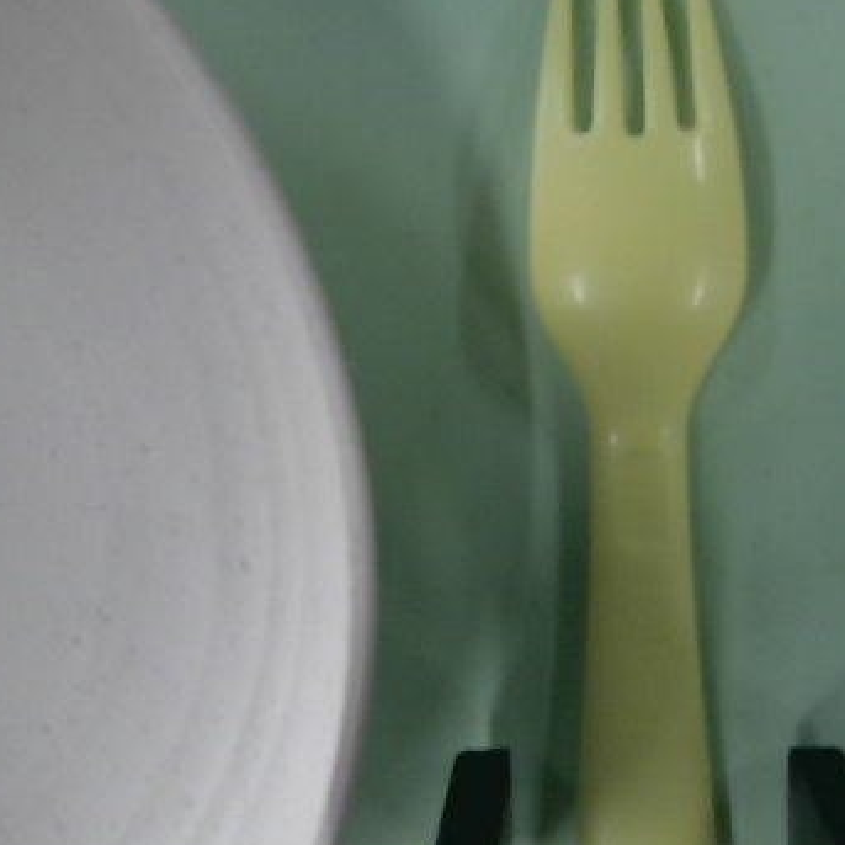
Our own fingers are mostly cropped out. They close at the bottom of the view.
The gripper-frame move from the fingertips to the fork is 0.002 metres left, 0.085 metres up and 0.006 metres back.
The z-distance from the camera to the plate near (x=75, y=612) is 0.157 metres.
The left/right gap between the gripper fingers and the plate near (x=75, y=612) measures 0.079 metres left.
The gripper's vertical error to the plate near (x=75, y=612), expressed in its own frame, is 0.030 metres up.
